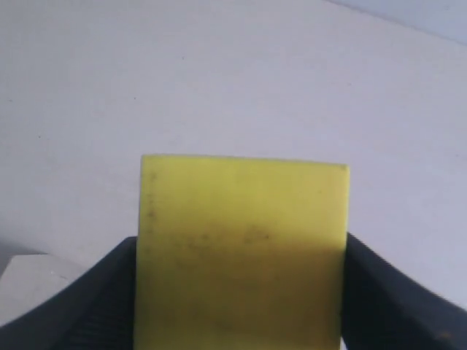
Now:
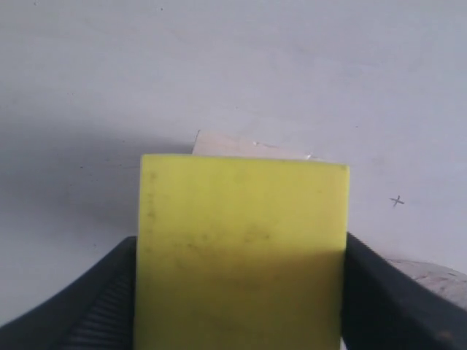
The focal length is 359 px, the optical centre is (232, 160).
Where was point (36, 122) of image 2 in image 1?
out of view
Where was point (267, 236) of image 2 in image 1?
moved
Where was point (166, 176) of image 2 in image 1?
moved
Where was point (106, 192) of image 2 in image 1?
out of view
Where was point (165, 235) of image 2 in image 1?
moved
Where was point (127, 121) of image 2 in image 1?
out of view
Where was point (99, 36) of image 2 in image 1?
out of view
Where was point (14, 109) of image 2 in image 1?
out of view
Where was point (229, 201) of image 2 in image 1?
moved
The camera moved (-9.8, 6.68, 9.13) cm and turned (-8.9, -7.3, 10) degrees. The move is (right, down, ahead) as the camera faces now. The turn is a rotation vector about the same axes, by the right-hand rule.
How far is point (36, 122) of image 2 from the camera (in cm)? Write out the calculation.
Match in image 1: out of view, so can't triangulate
Depth by eye ≈ 28.2 cm
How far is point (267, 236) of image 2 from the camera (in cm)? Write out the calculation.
Match in image 1: it moved, so can't triangulate
Depth by eye ≈ 9.6 cm
